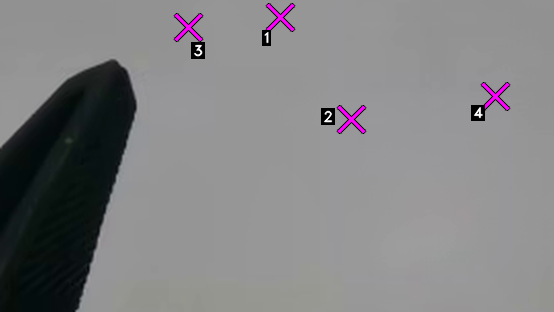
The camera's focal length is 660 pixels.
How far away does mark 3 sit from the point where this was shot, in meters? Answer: 0.362 m
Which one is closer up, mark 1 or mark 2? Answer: mark 2
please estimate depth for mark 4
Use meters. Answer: 0.327 m
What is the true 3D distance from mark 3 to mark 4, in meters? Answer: 0.168 m
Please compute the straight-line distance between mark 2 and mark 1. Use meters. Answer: 0.087 m
